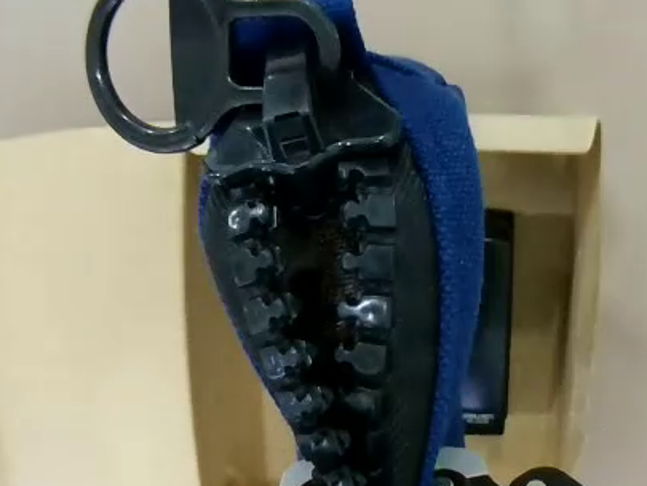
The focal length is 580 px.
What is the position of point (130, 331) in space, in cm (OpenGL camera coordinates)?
(-9.8, -4.4, -27.9)

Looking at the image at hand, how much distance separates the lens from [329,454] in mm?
91

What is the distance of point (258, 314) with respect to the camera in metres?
0.09

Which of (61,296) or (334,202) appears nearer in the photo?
(334,202)

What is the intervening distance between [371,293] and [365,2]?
266 millimetres

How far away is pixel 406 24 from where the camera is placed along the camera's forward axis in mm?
307

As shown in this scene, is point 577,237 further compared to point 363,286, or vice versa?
point 577,237

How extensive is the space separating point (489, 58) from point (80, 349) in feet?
0.89

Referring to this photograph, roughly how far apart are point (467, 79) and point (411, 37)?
1.54 inches

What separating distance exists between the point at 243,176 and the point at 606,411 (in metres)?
0.29

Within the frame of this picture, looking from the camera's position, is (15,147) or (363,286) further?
(15,147)

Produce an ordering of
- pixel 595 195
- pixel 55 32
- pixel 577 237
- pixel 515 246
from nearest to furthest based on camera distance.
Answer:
pixel 595 195 → pixel 577 237 → pixel 515 246 → pixel 55 32

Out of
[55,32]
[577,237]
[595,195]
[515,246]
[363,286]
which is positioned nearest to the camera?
[363,286]

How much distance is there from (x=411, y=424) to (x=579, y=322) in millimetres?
177

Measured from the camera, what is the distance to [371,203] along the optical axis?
9.1 centimetres

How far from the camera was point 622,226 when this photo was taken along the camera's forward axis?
0.29m

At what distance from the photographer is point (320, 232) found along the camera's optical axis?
0.304 ft

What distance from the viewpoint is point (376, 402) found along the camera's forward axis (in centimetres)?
9.0

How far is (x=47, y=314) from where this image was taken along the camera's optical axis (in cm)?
30.2

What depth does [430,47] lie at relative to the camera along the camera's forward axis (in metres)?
0.30

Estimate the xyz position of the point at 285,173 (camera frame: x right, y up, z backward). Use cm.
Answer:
(-0.6, 1.1, -9.3)

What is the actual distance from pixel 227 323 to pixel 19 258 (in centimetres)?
13.1

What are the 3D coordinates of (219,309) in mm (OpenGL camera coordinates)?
(-55, -34, -299)
